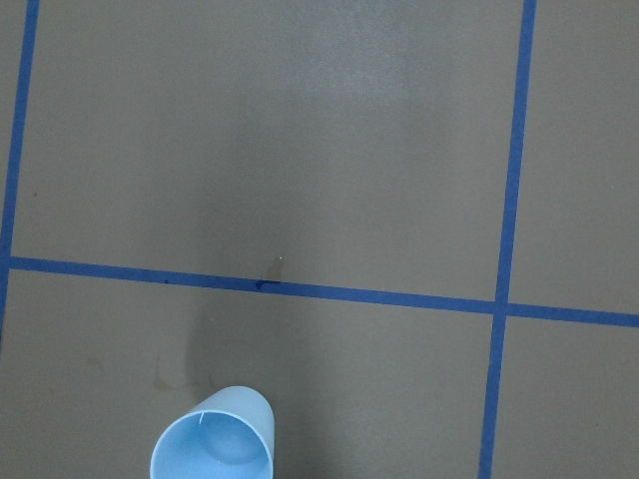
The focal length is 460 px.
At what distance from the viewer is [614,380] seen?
0.357 metres

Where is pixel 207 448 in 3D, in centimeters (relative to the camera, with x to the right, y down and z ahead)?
(-8.5, 16.0, 34.9)

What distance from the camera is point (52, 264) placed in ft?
1.220

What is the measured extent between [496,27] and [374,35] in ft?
0.314

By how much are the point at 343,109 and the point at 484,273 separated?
17.1 cm

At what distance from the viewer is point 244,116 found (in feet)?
1.205

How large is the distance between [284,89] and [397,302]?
0.630 feet

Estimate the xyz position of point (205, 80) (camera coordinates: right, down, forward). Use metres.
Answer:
(-0.092, -0.126, 0.368)

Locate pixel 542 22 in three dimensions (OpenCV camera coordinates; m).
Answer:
(0.175, -0.169, 0.360)

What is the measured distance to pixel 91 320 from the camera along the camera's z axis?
14.58 inches

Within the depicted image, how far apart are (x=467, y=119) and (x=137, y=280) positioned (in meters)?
0.292

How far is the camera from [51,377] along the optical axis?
0.371 m

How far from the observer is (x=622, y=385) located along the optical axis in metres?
0.357

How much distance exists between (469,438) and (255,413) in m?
0.173

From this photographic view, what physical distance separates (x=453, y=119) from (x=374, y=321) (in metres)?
0.171

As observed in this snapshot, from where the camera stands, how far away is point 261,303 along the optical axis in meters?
0.366

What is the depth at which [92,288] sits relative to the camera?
0.370 meters

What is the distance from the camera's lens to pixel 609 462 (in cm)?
35.7
